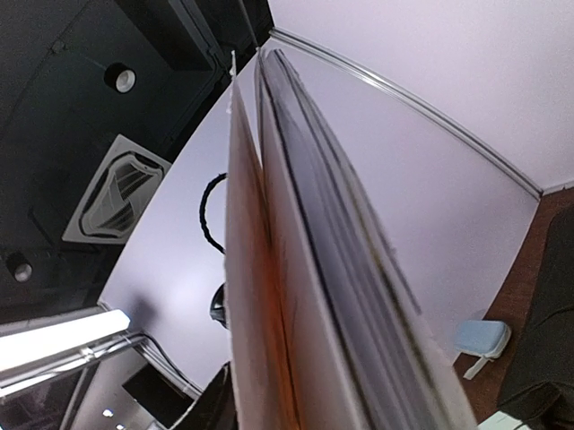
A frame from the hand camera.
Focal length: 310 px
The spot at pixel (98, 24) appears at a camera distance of 5.5 ft.
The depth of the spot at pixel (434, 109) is 2.4 ft.
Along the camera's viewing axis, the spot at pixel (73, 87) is 5.8 ft out.
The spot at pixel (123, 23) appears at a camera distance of 6.2 ft.
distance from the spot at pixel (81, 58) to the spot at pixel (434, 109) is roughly 7.8 ft
